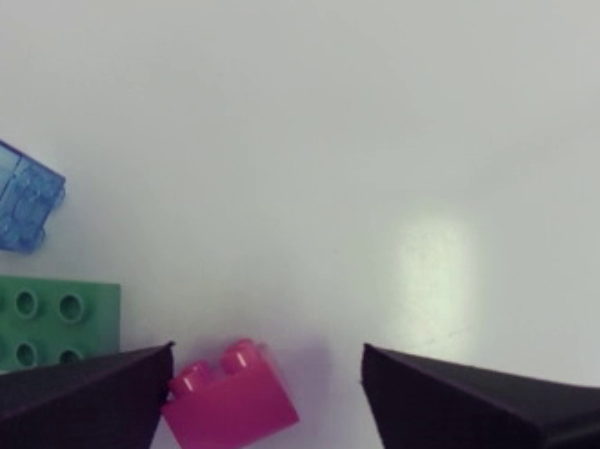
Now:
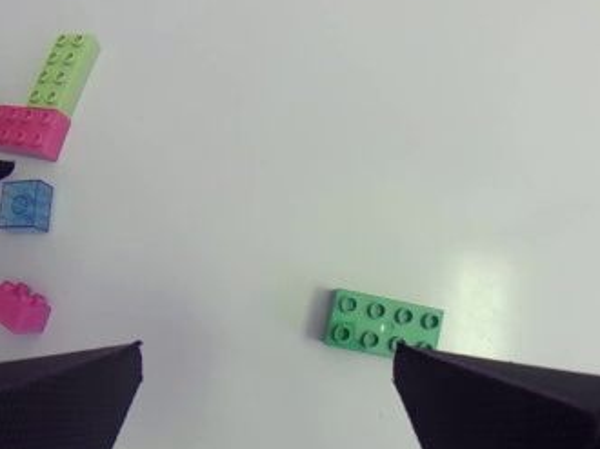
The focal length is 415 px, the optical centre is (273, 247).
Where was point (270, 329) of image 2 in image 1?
out of view
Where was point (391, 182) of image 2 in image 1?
[61, 96]
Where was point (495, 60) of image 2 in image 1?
out of view
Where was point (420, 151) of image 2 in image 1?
[114, 39]
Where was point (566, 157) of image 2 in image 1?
[417, 9]
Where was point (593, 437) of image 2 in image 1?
on the gripper
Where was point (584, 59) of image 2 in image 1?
out of view
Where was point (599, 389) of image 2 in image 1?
on the gripper
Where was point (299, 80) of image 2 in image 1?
out of view
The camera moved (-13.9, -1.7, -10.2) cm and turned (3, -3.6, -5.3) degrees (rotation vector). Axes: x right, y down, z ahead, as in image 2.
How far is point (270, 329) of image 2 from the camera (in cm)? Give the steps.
Match in image 1: out of view, so can't triangulate
Depth ≈ 23.5 cm
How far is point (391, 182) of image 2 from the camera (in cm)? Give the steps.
Match in image 1: (61, 96)
Lens distortion: too large to triangulate
Depth ≈ 24.5 cm
